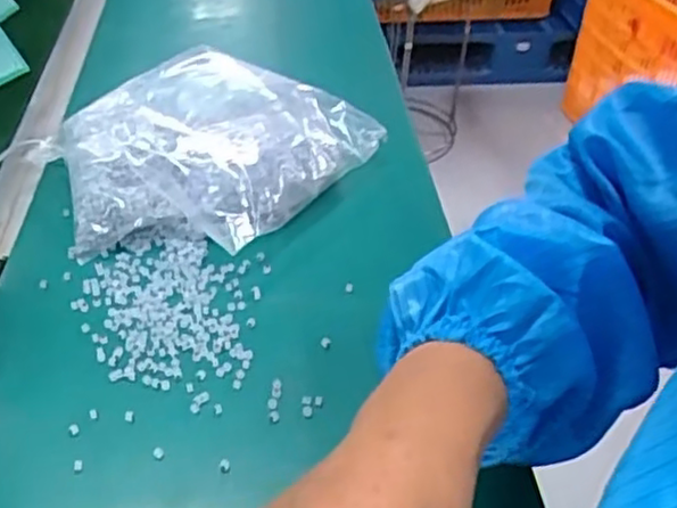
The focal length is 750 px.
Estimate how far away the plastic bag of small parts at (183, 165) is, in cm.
55.3
